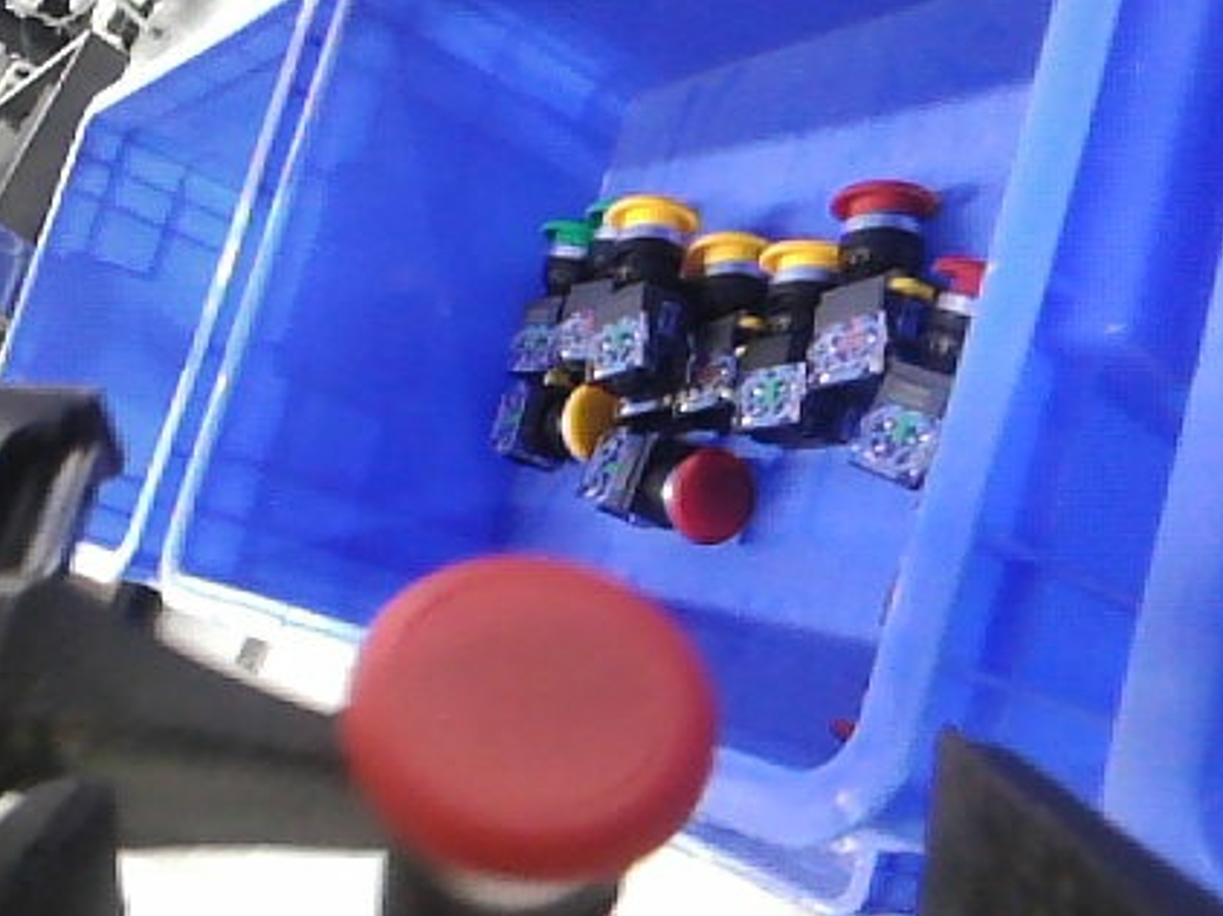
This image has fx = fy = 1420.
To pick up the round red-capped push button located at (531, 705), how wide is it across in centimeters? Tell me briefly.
It measures about 3.6 cm.

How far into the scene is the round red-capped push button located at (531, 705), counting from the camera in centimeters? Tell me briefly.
It's about 14.2 cm away.

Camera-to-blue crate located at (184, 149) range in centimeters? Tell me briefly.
That's 104.3 cm.

